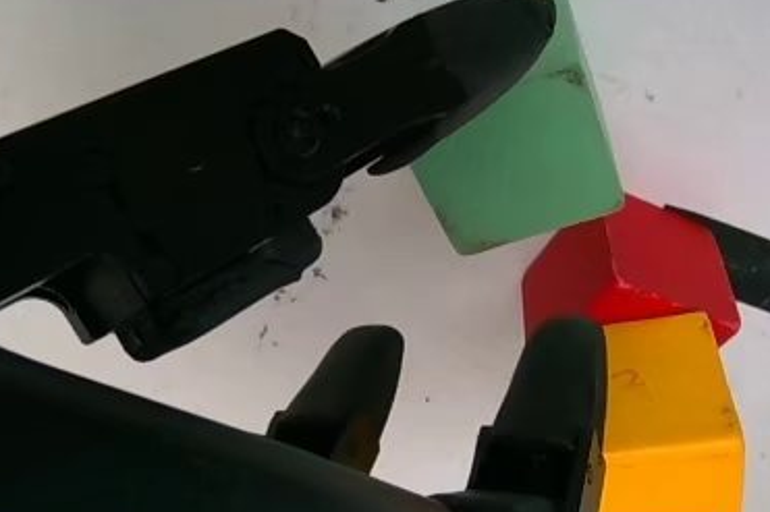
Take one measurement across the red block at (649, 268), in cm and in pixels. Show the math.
Physical size ≈ 6.5 cm
Opposite edges: (531, 262), (728, 273)
Apparent size = √((728 - 531)² + (273 - 262)²) = 197 px
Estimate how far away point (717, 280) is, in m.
0.255
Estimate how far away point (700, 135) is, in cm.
25.3
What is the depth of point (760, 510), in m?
0.410
